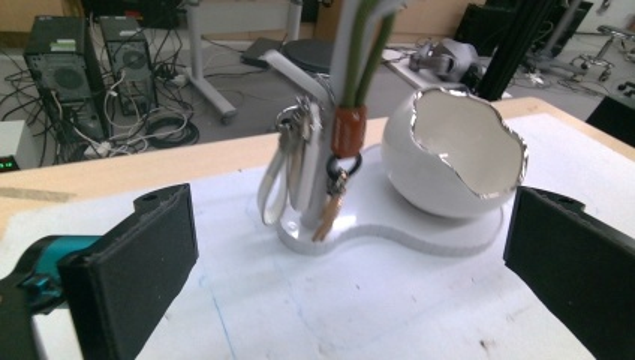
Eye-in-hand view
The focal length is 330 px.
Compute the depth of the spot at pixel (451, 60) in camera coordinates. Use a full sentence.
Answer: Along the camera's viewing axis, the spot at pixel (451, 60) is 2188 millimeters out.
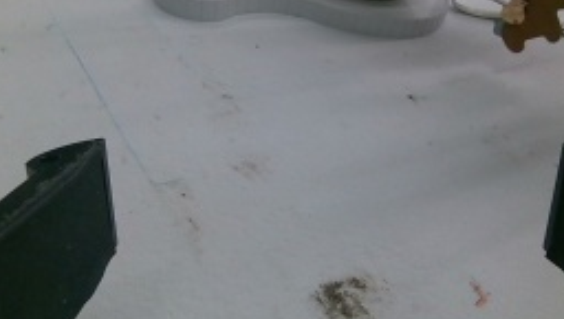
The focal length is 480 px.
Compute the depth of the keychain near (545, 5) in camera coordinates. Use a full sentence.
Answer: Along the camera's viewing axis, the keychain near (545, 5) is 300 millimeters out.
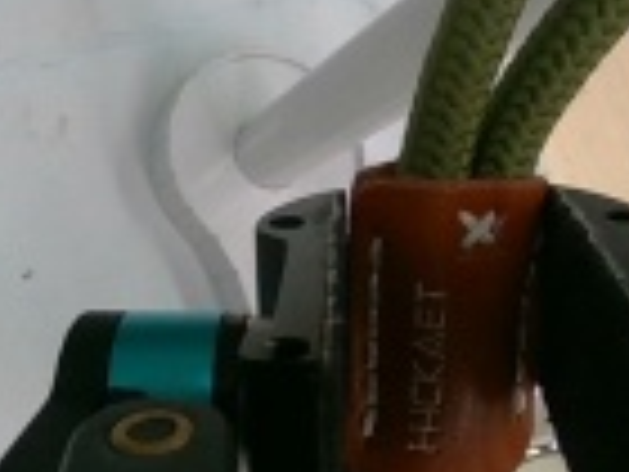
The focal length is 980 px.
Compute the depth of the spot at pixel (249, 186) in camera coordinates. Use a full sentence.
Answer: Along the camera's viewing axis, the spot at pixel (249, 186) is 259 millimeters out.
